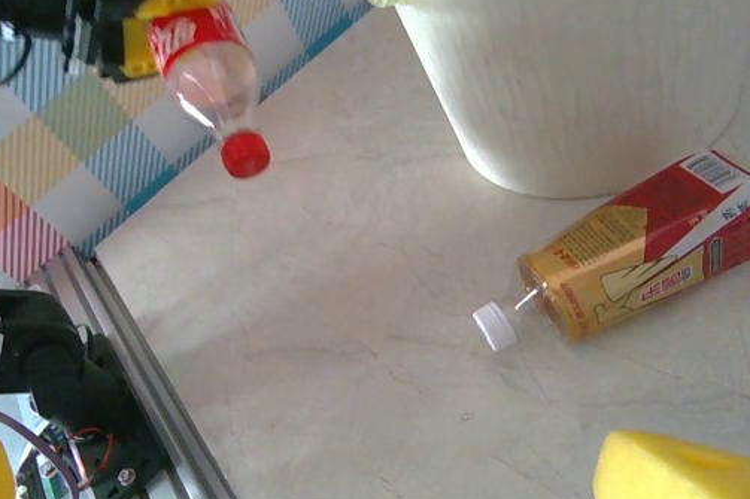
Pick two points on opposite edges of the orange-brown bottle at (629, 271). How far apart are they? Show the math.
Physical span ≈ 6.9 cm
Edge pixels: (597, 207), (647, 307)
Span in pixels = √((647 − 597)² + (307 − 207)²) = 112 px
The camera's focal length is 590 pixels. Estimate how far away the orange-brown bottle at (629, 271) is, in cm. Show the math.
Depth = focal length × physical span / span in pixels = 590 × 6.9 / 112 = 36.3 cm
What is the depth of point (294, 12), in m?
0.829
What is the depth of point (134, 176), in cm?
81.0
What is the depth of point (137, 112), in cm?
77.3
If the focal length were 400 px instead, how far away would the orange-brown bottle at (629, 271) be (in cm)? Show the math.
Depth = focal length × physical span / span in pixels = 400 × 6.9 / 112 = 24.6 cm
